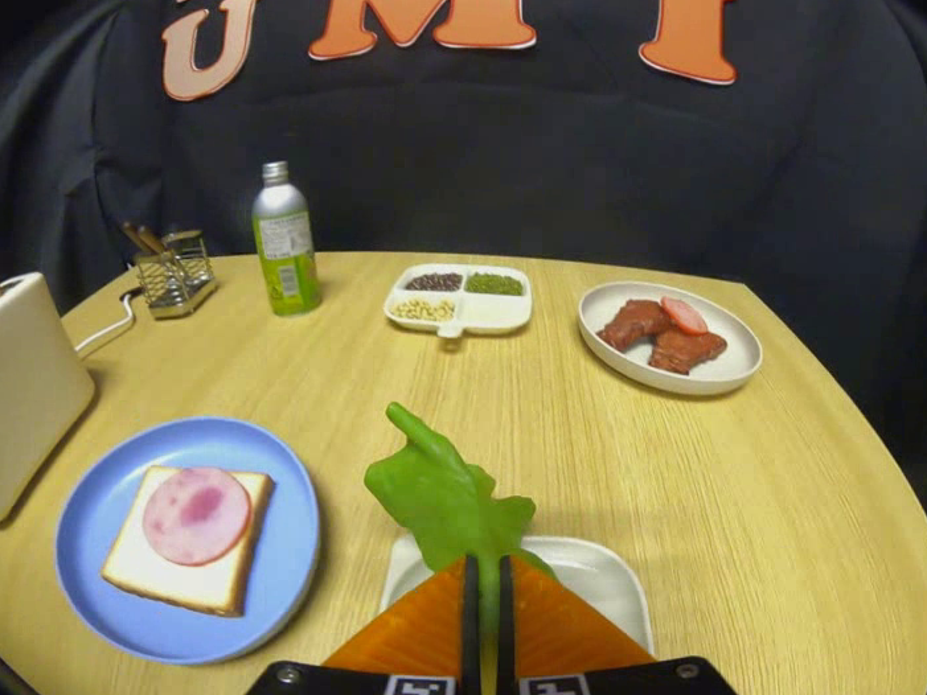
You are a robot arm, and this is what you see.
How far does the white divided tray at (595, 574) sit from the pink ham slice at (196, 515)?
23.3 centimeters.

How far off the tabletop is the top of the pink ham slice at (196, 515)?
3.5 centimeters.

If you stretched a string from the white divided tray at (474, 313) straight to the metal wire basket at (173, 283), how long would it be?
39.9 centimeters.

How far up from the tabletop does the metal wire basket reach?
10.3 centimeters.

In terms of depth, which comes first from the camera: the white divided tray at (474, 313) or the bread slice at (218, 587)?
The bread slice.

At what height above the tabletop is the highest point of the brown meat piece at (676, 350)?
2.0 centimeters.

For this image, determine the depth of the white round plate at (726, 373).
39.1 centimeters.

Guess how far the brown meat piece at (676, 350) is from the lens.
39.8 centimeters.

